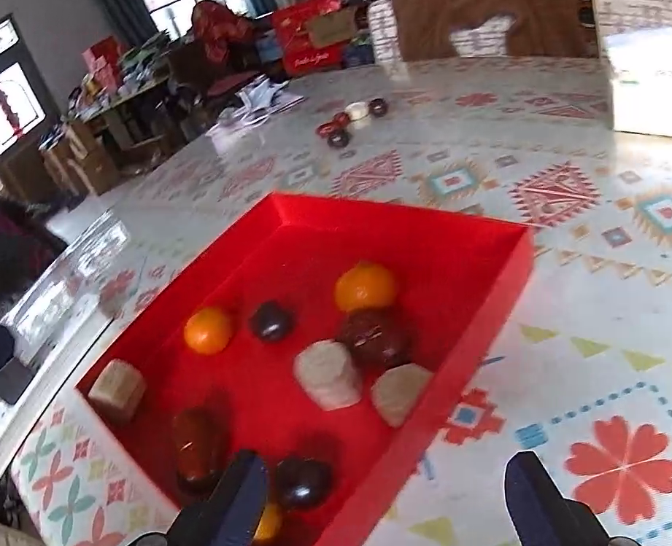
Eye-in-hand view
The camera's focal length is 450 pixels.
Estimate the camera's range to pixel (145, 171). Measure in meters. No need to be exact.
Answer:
3.67
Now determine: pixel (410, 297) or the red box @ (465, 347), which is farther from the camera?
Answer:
pixel (410, 297)
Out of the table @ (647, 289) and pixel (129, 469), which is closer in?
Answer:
table @ (647, 289)
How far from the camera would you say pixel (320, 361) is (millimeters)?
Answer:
221
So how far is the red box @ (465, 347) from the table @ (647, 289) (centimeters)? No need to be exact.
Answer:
13
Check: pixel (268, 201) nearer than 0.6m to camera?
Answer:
Yes
